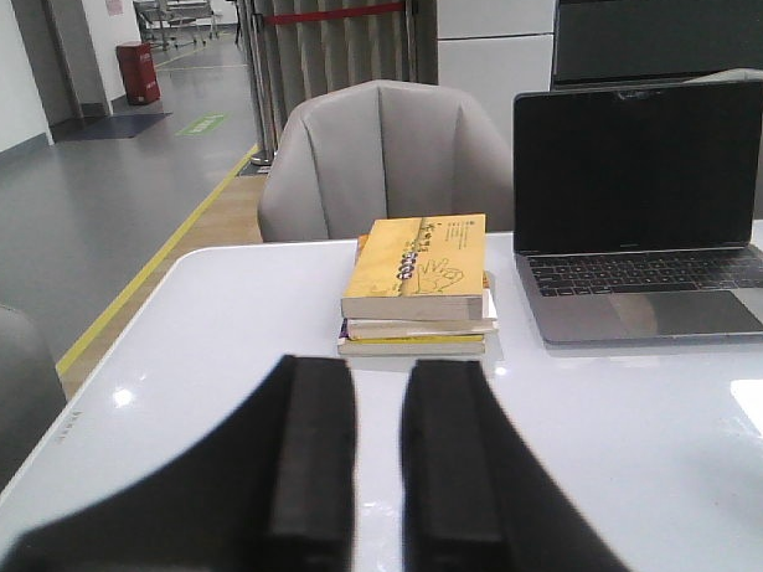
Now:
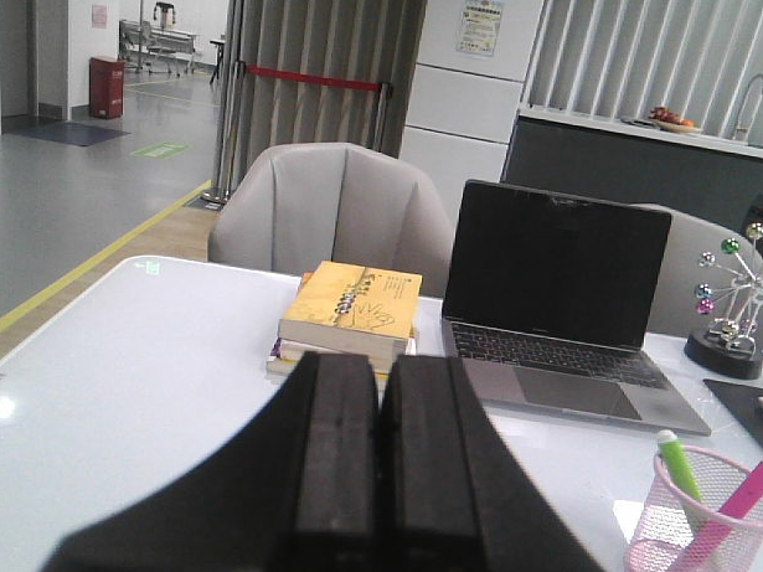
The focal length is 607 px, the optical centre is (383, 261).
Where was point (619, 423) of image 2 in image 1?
[742, 339]
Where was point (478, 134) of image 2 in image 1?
[518, 30]
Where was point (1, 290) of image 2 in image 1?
[89, 295]
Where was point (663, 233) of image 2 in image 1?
[756, 105]
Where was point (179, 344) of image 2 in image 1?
[245, 342]
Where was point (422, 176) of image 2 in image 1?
[465, 97]
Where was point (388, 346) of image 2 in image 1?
[463, 306]
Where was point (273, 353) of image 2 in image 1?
[342, 334]
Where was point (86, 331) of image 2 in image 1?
[152, 347]
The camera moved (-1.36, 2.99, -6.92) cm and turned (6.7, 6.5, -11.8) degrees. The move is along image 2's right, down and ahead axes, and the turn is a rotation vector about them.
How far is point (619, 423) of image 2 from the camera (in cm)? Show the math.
Match in image 1: (742, 339)
Lens distortion: small
With the camera's turn undone = (742, 339) rotated by (-6.7, -6.5, 11.8) degrees = (634, 469)
Disparity in y = 469 - 423 = 46 px
Pixels from centre = 469 - 261 = 208 px
Depth = (focal length * move down - pixels from centre * move ahead) / disparity = (607 * 2.99 - 208 * (-6.92)) / 46 = (1814.93 - (-1439.36)) / 46 = 3254.29 / 46 = 70.7 cm
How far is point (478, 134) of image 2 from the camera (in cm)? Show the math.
Match in image 1: (518, 30)
Lens distortion: small
With the camera's turn undone = (518, 30) rotated by (-6.7, -6.5, 11.8) degrees = (479, 135)
Disparity in x = 479 - 478 = 1 px, too small to triangulate
Depth by eye ≈ 329.9 cm
